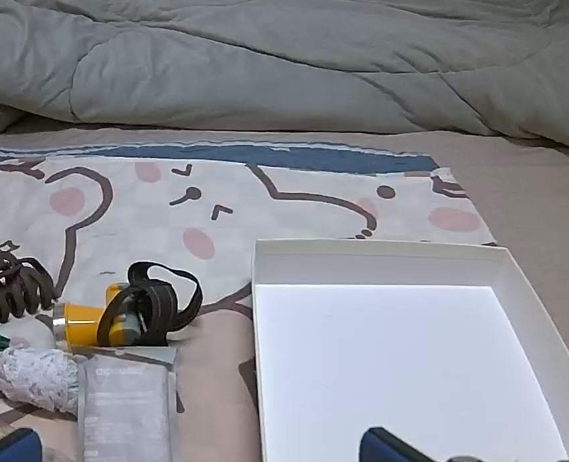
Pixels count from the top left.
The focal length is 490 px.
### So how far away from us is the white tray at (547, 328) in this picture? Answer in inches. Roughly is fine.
16

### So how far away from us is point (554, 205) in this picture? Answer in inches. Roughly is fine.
28

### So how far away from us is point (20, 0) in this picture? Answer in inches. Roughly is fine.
28

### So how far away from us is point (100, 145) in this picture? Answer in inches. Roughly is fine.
27

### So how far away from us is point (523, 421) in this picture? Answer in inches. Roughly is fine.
14

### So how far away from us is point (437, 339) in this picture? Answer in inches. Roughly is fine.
17

